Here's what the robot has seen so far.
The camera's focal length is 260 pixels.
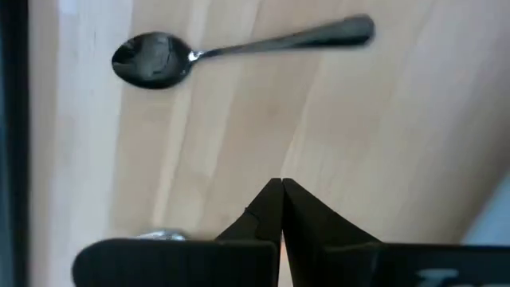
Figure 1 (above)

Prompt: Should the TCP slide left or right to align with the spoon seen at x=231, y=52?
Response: Left

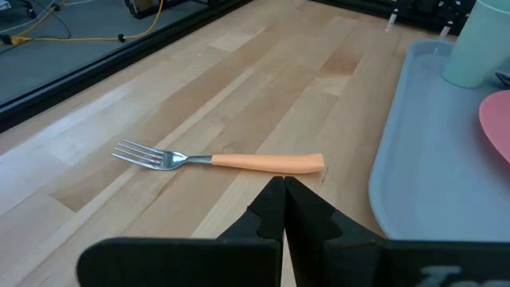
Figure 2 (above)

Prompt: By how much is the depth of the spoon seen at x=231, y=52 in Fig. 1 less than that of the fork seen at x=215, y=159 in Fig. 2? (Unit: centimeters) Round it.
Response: 8 centimetres

